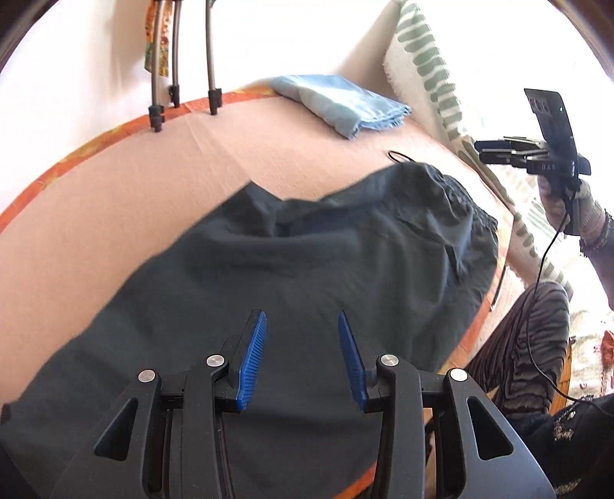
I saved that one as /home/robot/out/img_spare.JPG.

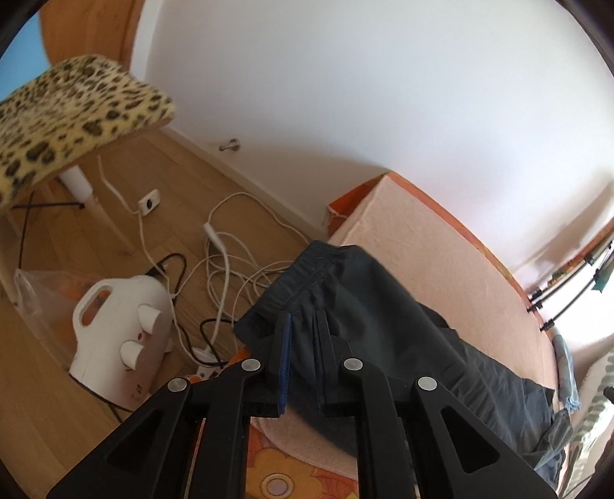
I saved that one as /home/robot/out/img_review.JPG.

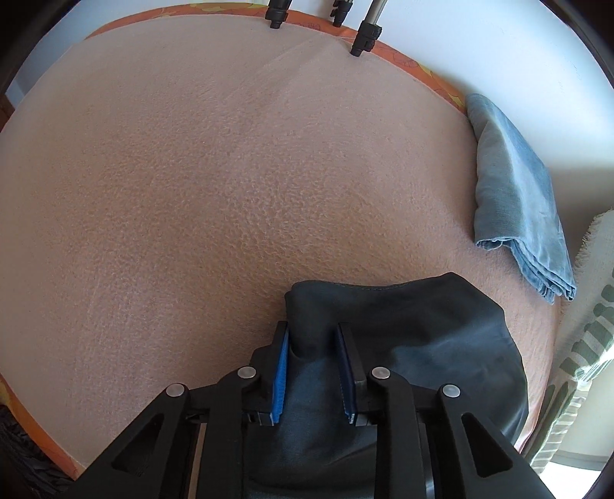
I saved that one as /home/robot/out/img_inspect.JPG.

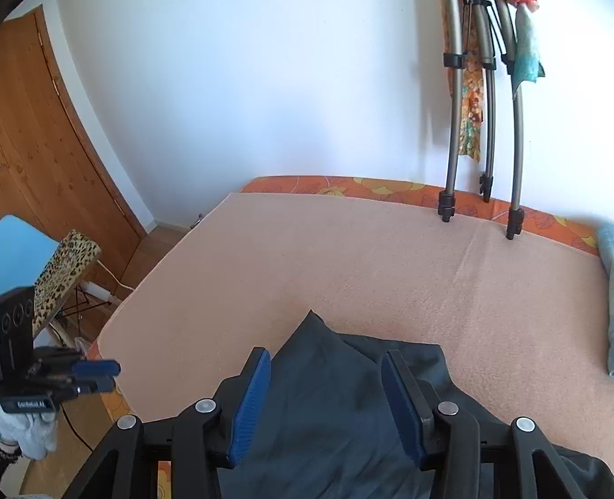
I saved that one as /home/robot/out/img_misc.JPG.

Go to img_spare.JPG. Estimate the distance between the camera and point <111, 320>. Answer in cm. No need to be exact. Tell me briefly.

Point <111, 320> is at a depth of 15 centimeters.

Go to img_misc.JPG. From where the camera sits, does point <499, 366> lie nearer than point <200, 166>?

Yes

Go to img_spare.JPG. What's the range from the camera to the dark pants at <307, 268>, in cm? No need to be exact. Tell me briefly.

The depth of the dark pants at <307, 268> is 21 centimeters.

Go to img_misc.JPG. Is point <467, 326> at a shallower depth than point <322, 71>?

Yes

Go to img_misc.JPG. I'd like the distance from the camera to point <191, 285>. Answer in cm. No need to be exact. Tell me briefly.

In camera coordinates, point <191, 285> has a depth of 47 centimeters.

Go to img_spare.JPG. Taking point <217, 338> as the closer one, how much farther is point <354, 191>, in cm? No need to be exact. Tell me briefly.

The extra depth of point <354, 191> over point <217, 338> is 10 centimeters.

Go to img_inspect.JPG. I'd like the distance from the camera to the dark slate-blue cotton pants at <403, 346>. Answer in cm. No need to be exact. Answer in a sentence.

The distance between the camera and the dark slate-blue cotton pants at <403, 346> comes out to 12 centimeters.

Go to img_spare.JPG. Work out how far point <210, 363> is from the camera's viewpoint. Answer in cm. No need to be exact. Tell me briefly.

The distance from the camera to point <210, 363> is 7 centimeters.

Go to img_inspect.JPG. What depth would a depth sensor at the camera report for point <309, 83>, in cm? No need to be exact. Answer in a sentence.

Seen from the camera, point <309, 83> lies at a depth of 16 centimeters.

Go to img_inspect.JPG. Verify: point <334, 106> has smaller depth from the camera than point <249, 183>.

No

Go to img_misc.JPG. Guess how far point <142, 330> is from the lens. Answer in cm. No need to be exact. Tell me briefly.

The distance between the lens and point <142, 330> is 41 centimeters.

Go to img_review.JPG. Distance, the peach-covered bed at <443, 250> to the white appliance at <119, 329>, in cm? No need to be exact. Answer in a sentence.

The distance of the peach-covered bed at <443, 250> from the white appliance at <119, 329> is about 50 centimeters.

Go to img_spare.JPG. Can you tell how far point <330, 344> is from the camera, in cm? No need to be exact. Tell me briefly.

The camera depth at point <330, 344> is 18 centimeters.

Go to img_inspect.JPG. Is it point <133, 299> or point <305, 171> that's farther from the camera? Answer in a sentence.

Of point <133, 299> and point <305, 171>, the one with the larger depth is point <305, 171>.

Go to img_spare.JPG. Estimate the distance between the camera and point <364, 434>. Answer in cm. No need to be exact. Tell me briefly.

From the lens, point <364, 434> is about 15 centimeters away.

